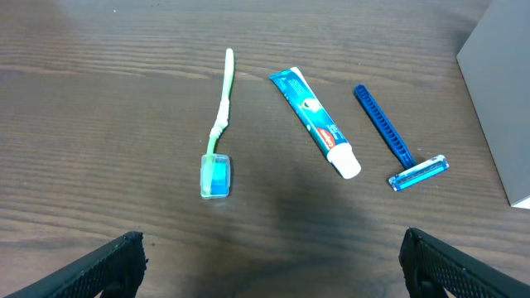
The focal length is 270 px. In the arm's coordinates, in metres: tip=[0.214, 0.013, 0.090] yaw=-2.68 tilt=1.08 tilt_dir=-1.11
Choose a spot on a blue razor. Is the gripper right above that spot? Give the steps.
Blue razor: pixel (420, 172)
Spot straight below the gripper: (265, 290)
Gap right in the picture ~ 0.122 m
Gap up in the picture ~ 0.082 m
Picture right, in the arm's axes = (cos(yaw), sin(yaw)) = (cos(-2.68), sin(-2.68)) = (-0.895, -0.445)
Picture up, in the arm's axes = (-sin(yaw), cos(yaw)) = (0.445, -0.895)
Move = gap right * picture right + gap up * picture up = 0.122 * (-0.895, -0.445) + 0.082 * (0.445, -0.895) = (-0.073, -0.128) m
New position = tip + move = (0.214, 0.013) + (-0.073, -0.128) = (0.141, -0.115) m
Length of the move = sqrt((-0.073)**2 + (-0.128)**2) = 0.147 m
Lined up (within 0.02 m)? 0.147 >= 0.02, so no
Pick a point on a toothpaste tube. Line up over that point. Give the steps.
Toothpaste tube: pixel (290, 81)
Spot straight below the gripper: (265, 290)
Gap right in the picture ~ 0.022 m
Gap up in the picture ~ 0.184 m
Picture right, in the arm's axes = (cos(yaw), sin(yaw)) = (cos(-2.68), sin(-2.68)) = (-0.895, -0.445)
Picture up, in the arm's axes = (-sin(yaw), cos(yaw)) = (0.445, -0.895)
Move = gap right * picture right + gap up * picture up = 0.022 * (-0.895, -0.445) + 0.184 * (0.445, -0.895) = (0.062, -0.174) m
New position = tip + move = (0.214, 0.013) + (0.062, -0.174) = (0.276, -0.161) m
Length of the move = sqrt(0.062**2 + (-0.174)**2) = 0.185 m
Lined up before moving (within 0.02 m)? 0.185 >= 0.02, so no
